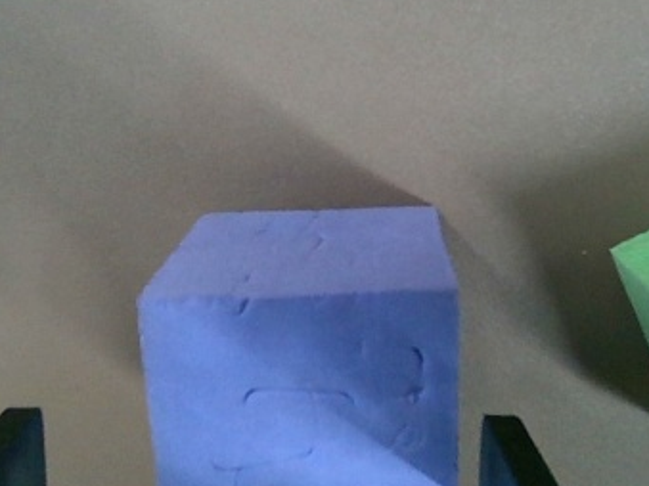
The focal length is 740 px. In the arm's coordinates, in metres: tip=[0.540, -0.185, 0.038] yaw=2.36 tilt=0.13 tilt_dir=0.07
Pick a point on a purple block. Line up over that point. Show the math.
Purple block: at (307, 383)
Spot straight below the gripper: (263, 451)
Offset right in the picture ~ 0.012 m
Offset up in the picture ~ 0.025 m
Picture right, in the arm's axes = (cos(yaw), sin(yaw)) = (cos(2.36), sin(2.36)) = (-0.710, 0.704)
Picture up, in the arm's axes = (-sin(yaw), cos(yaw)) = (-0.704, -0.710)
Move = offset right * picture right + offset up * picture up = 0.012 * (-0.710, 0.704) + 0.025 * (-0.704, -0.710) = (-0.026, -0.009) m
New position = tip + move = (0.540, -0.185) + (-0.026, -0.009) = (0.514, -0.194) m
Distance to move = sqrt((-0.026)**2 + (-0.009)**2) = 0.028 m
Already lined up (within 0.02 m)? 0.028 >= 0.02, so no
